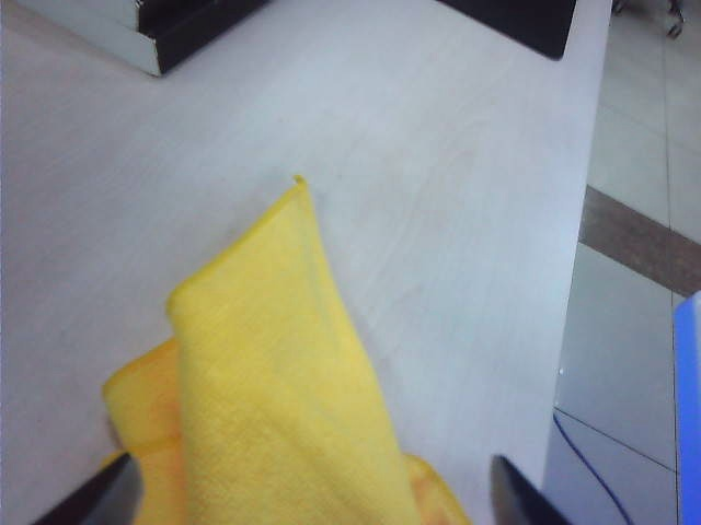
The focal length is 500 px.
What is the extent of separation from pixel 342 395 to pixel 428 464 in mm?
56

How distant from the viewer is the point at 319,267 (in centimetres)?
24.1

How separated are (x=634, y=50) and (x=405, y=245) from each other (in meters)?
2.650

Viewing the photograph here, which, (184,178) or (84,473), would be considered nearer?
(84,473)

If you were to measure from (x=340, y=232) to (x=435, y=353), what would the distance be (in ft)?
0.314

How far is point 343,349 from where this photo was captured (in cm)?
22.3

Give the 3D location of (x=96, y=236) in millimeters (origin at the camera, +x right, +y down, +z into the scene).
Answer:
(-139, -14, 264)

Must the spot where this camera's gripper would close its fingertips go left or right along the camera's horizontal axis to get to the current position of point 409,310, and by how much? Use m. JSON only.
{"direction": "right", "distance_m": 0.039}

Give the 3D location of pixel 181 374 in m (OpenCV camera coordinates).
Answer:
(-0.062, 0.038, 0.172)

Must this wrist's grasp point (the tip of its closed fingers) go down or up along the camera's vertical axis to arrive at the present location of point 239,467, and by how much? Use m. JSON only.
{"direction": "down", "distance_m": 0.029}

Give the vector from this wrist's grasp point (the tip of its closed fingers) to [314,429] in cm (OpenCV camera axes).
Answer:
(-0.7, 2.3, 8.9)

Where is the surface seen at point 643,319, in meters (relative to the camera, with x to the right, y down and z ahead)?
(0.810, 0.160, 1.427)

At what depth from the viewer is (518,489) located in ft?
0.274

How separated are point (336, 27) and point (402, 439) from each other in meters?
0.364

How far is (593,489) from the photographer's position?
3.584ft

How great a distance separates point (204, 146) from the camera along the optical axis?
322mm

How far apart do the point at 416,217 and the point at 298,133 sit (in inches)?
4.08

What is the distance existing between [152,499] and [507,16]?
0.577m

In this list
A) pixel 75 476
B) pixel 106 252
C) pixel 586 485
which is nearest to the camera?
pixel 75 476

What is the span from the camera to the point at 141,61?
0.340 meters

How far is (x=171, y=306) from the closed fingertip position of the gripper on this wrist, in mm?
104

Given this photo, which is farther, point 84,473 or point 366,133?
point 366,133

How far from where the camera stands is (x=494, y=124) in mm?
437

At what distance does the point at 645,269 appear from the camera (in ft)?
4.967

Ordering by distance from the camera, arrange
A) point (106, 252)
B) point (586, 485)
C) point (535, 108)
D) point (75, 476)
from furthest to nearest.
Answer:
point (586, 485) → point (535, 108) → point (106, 252) → point (75, 476)

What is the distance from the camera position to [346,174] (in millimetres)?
347

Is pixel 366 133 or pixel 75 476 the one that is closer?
pixel 75 476
